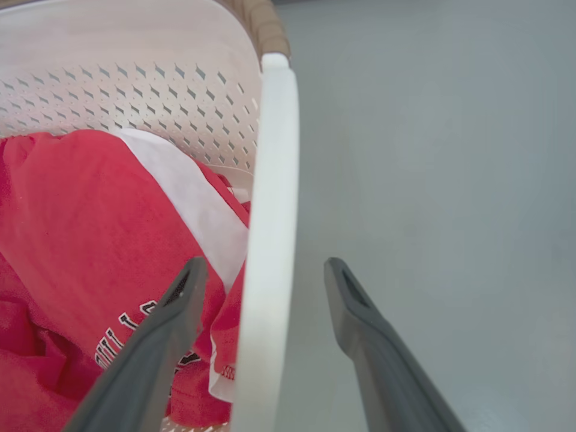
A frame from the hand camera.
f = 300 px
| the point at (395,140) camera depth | 0.24 m |
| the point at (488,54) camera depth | 0.24 m |
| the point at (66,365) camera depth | 0.16 m |
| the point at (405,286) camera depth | 0.22 m |
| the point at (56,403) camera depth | 0.14 m |
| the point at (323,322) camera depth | 0.22 m |
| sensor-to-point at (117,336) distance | 0.15 m |
